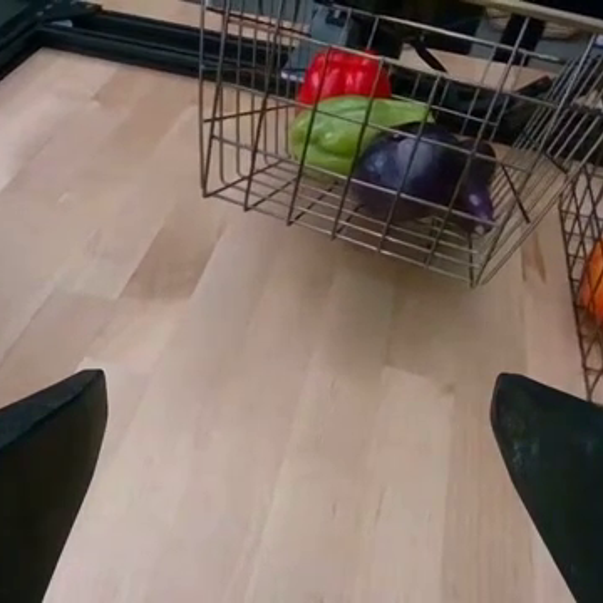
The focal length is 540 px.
> How far do I shift left or right to line up with the green pepper?
Right: 0.048m.
> For alignment with the green pepper, how much vertical motion in the tool frame does the gripper need?
Up: 0.034m.
> How far forward is the green pepper, measured from the fingertips along where the gripper points?
0.288m.
